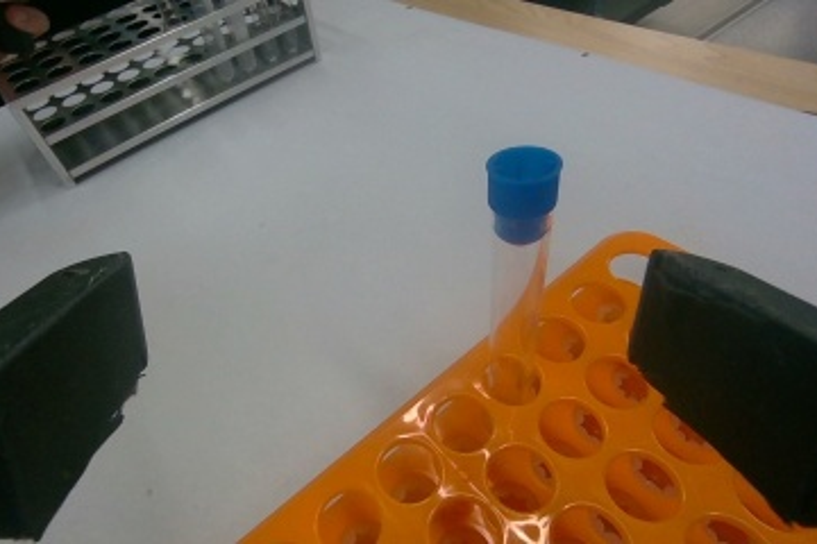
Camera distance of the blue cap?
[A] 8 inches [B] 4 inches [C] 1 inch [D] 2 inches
B
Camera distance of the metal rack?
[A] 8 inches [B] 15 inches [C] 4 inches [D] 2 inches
B
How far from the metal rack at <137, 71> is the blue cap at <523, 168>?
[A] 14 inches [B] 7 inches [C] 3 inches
A
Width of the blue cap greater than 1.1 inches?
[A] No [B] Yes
A
